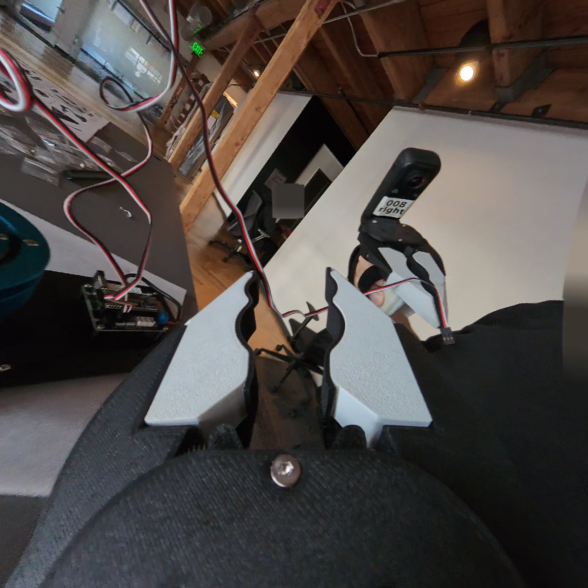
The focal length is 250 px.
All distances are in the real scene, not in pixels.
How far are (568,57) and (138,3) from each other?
280.18 inches

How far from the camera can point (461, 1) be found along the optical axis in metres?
2.204

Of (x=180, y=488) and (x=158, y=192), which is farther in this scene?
(x=158, y=192)

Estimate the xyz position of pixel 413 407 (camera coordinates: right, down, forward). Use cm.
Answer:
(3.1, 2.9, 6.5)

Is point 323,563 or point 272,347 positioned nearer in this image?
point 323,563

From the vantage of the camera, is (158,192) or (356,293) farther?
(158,192)

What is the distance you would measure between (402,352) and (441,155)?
3157 millimetres

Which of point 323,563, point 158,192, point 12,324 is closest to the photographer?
point 323,563

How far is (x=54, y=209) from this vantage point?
34.7cm

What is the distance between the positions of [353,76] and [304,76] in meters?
1.271

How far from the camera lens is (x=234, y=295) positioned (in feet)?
0.361

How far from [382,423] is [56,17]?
330.72 inches

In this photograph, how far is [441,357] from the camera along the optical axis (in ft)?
1.139

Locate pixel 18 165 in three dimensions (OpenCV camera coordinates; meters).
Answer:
(-0.402, -0.188, 0.369)

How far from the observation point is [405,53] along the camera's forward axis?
241.3 cm

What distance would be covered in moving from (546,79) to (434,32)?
48.22 inches

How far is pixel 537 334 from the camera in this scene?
0.291m

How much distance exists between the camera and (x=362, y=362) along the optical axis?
0.255 feet

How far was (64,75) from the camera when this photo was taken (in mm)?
4668

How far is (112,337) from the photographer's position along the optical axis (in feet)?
0.793

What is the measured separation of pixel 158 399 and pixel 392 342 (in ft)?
0.239

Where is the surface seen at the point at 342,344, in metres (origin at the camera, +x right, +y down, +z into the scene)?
(0.016, 0.017, 0.084)

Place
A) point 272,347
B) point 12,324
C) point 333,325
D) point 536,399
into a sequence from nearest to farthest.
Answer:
point 333,325, point 12,324, point 536,399, point 272,347
